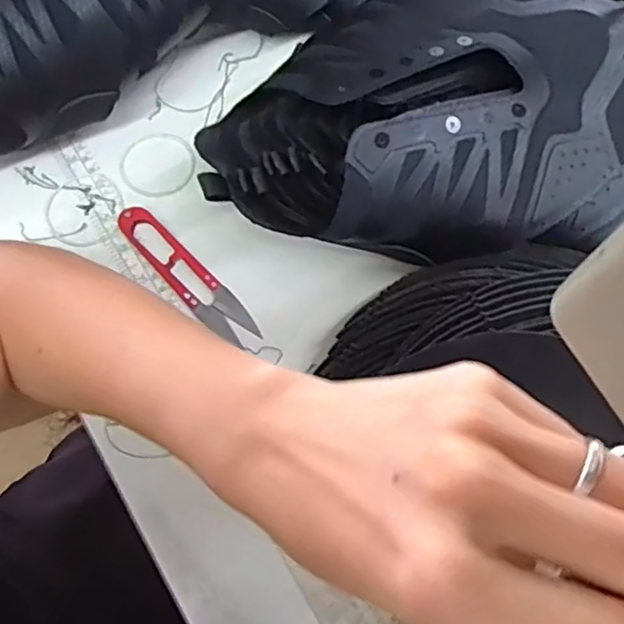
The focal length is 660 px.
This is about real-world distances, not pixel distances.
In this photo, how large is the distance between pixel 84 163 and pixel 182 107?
8.0 centimetres

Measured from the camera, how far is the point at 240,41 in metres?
0.489

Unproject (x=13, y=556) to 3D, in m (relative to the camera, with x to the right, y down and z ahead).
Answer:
(-0.235, 0.193, 0.521)

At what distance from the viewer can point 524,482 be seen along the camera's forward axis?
6.21 inches

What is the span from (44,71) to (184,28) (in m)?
0.098

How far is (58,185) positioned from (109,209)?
0.038 m

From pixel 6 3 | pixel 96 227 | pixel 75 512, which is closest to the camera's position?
pixel 6 3

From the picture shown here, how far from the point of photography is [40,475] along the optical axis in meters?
0.565

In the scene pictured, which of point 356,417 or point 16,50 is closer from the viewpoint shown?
point 356,417

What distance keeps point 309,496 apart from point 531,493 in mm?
63

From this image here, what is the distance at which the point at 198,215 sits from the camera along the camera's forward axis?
0.446m

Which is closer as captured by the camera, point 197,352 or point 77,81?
point 197,352

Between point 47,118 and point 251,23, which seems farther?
point 251,23

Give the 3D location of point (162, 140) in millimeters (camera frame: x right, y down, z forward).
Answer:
(-105, -120, 463)

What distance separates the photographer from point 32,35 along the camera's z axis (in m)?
0.368

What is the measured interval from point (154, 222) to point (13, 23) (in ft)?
0.450

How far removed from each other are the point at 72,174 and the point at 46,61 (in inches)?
3.48

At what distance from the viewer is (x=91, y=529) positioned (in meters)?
0.518

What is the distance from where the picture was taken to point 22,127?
405 millimetres

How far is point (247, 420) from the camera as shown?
220 mm

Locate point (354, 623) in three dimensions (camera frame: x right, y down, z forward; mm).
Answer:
(24, 173, 367)

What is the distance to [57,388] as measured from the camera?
302 millimetres

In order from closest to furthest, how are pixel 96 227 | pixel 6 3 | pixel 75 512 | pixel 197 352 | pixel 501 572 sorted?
pixel 501 572
pixel 197 352
pixel 6 3
pixel 96 227
pixel 75 512
